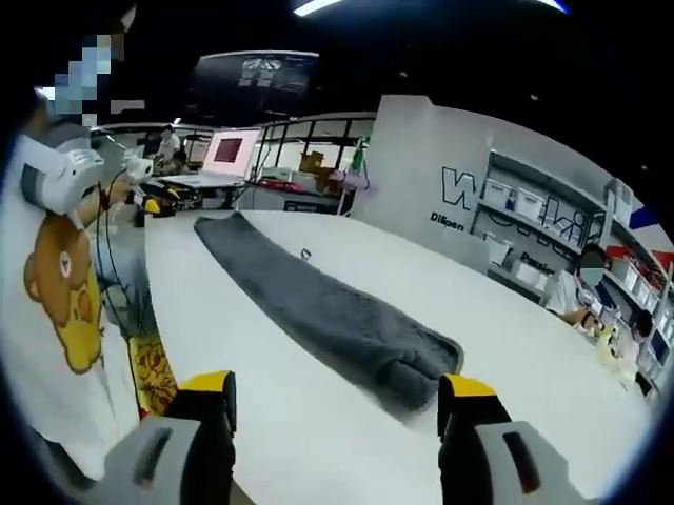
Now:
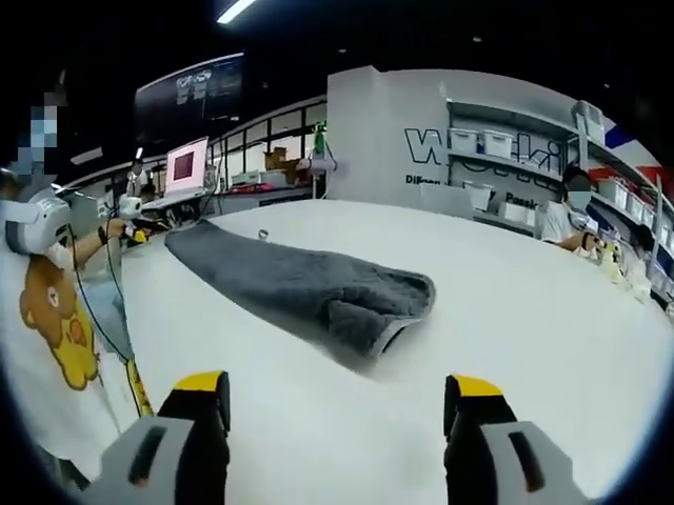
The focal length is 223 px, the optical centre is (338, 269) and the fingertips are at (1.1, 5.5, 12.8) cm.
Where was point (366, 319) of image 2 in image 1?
[421, 383]
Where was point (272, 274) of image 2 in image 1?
[320, 308]
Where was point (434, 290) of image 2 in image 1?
[462, 359]
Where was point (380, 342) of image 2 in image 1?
[428, 403]
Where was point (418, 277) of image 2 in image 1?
[451, 343]
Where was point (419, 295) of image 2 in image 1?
[449, 359]
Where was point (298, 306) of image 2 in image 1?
[358, 358]
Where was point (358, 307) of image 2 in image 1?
[414, 371]
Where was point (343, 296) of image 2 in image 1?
[402, 358]
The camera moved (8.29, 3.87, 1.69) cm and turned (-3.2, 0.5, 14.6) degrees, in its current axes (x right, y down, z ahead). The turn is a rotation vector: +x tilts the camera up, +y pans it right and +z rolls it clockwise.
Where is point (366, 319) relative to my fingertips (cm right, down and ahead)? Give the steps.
In image 1: (421, 383)
Lens distortion: too large to triangulate
Estimated depth ≈ 18.0 cm
Right of the camera = (x - centre x) × depth / focal length = (366 - 338) × 18.0 / 223 = 2.3 cm
Down from the camera = (y - centre y) × depth / focal length = (319 - 269) × 18.0 / 223 = 4.0 cm
Offset = (right, down, depth) - fingertips = (2.3, 4.0, 18.0) - (1.1, 5.5, 12.8) = (1.2, -1.5, 5.2) cm
Between the fingers? no
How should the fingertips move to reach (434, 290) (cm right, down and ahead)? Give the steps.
In image 1: (462, 359)
Lens distortion: too large to triangulate
Estimated depth ≈ 25.4 cm
Right of the camera ≈ 11.7 cm
Down from the camera ≈ 2.6 cm
Offset = (right, down, depth) - fingertips = (11.7, 2.6, 25.4) - (1.1, 5.5, 12.8) = (10.6, -2.9, 12.6) cm
Between the fingers? no
